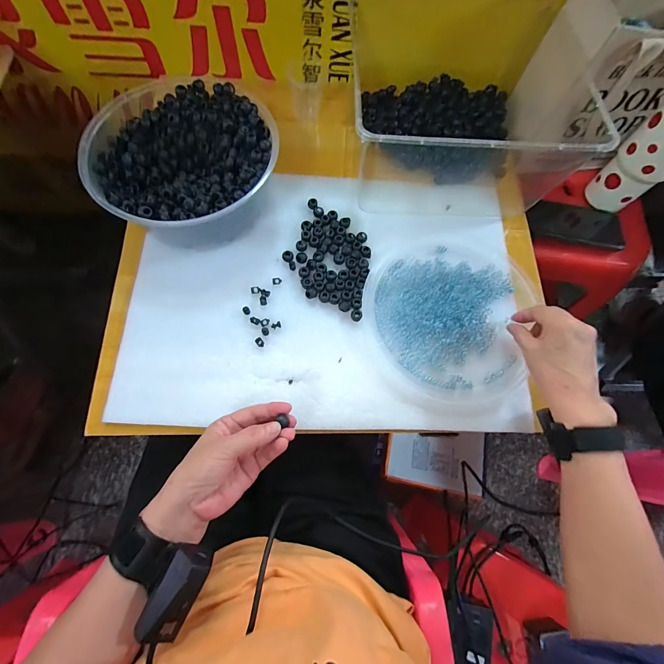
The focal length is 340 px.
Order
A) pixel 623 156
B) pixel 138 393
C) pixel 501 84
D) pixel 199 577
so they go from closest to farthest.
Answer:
pixel 199 577 < pixel 138 393 < pixel 623 156 < pixel 501 84

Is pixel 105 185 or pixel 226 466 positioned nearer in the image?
pixel 226 466

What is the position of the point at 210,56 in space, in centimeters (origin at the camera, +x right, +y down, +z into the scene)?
(-22.1, -50.0, 61.0)

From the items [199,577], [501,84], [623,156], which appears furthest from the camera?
[501,84]

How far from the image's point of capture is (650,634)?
272 millimetres

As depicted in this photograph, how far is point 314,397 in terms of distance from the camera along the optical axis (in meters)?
0.444

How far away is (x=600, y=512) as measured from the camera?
0.322 meters

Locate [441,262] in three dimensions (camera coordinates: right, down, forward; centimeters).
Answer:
(16.5, -10.5, 50.7)

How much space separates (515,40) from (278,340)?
0.655m

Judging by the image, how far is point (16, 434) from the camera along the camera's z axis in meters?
1.070

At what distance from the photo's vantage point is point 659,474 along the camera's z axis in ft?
2.246

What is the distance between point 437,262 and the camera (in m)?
0.507

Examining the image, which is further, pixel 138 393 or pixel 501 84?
pixel 501 84

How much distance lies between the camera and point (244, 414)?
14.79 inches

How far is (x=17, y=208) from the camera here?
1.276 metres

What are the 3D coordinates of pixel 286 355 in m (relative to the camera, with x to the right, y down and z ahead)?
(-0.062, 0.032, 0.457)

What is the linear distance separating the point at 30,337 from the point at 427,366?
148.6cm

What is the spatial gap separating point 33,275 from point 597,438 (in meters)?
1.738

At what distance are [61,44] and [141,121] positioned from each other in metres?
0.330

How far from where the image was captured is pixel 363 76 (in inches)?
24.76

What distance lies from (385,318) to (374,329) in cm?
2.2

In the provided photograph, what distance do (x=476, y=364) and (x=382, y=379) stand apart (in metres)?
0.133

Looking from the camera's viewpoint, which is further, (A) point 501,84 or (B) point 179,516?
(A) point 501,84
